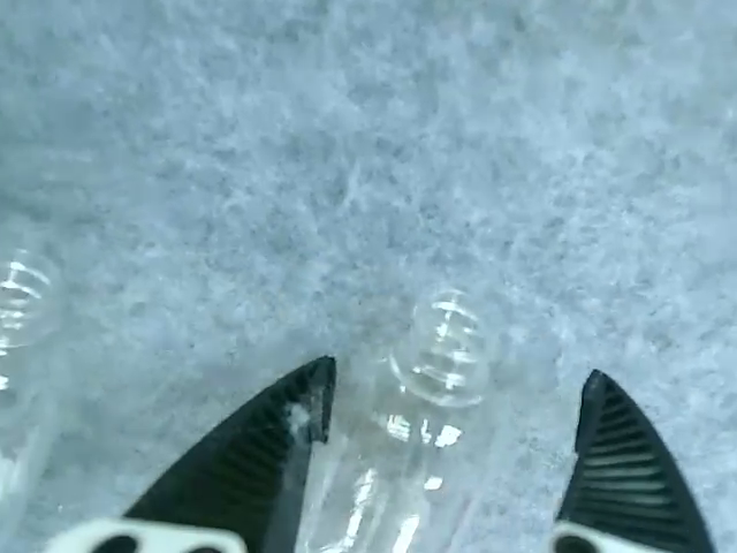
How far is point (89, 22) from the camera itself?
10.3cm

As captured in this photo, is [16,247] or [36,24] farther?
[16,247]

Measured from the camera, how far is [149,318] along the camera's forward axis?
5.35 inches

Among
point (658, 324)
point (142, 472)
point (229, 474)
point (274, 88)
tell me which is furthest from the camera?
point (142, 472)

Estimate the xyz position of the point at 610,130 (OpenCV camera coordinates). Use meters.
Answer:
(0.047, -0.030, 0.107)

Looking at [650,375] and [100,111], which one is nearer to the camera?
[100,111]

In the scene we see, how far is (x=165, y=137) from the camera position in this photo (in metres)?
0.11

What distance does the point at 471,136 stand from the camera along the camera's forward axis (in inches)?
4.30

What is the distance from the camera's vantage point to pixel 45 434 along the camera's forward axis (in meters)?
0.16

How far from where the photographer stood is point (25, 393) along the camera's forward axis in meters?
0.15

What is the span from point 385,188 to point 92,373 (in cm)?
9.8

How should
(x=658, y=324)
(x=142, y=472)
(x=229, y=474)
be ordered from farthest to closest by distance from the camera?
(x=142, y=472), (x=658, y=324), (x=229, y=474)

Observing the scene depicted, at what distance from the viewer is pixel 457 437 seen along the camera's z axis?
146 millimetres

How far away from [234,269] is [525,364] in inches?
3.07

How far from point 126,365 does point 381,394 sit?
7.1cm

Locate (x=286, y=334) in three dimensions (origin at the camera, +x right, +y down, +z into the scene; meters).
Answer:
(-0.025, 0.015, 0.136)

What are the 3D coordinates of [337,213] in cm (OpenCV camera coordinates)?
(-1.0, -1.5, 11.9)

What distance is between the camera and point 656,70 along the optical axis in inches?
3.99

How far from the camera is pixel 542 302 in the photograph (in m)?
0.13

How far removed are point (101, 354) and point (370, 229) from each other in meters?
0.08

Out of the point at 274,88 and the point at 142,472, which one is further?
the point at 142,472

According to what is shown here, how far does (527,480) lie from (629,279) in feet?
0.23
